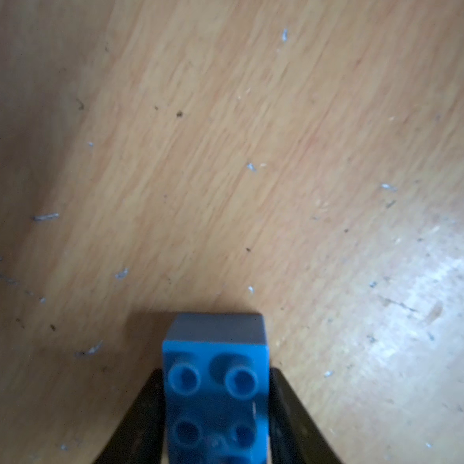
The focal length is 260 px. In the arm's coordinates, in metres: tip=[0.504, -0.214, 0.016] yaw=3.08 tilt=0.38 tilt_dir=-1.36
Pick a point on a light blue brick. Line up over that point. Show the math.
Light blue brick: pixel (216, 335)
Spot straight below the gripper: (210, 380)
Offset right in the picture ≈ 0.004 m
Offset up in the picture ≈ 0.023 m
Picture right, in the arm's axes = (cos(yaw), sin(yaw)) = (cos(3.08), sin(3.08)) = (-0.998, 0.062)
Picture up, in the arm's axes = (-sin(yaw), cos(yaw)) = (-0.062, -0.998)
Move = offset right × picture right + offset up × picture up = 0.004 × (-0.998, 0.062) + 0.023 × (-0.062, -0.998) = (-0.005, -0.023) m
Target = tip + move = (0.504, -0.214) + (-0.005, -0.023) = (0.499, -0.237) m
Distance to move = √((-0.005)² + (-0.023)²) = 0.024 m
Lined up before moving (within 0.02 m)? 0.024 ≥ 0.02, so no
